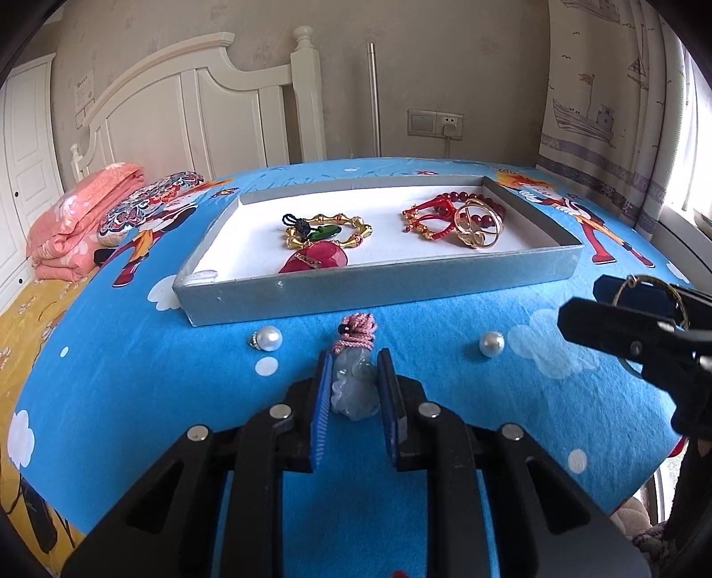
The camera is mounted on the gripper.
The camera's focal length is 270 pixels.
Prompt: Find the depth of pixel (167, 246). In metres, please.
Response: 0.261 metres.

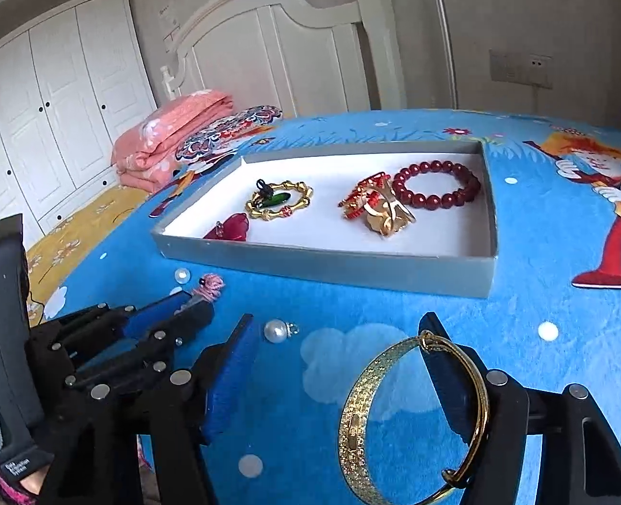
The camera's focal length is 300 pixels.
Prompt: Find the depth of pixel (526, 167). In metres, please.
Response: 0.240 metres.

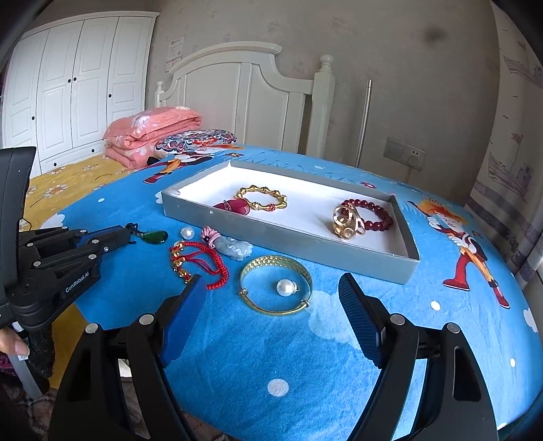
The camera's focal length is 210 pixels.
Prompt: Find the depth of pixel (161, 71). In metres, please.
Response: 1.342 metres.

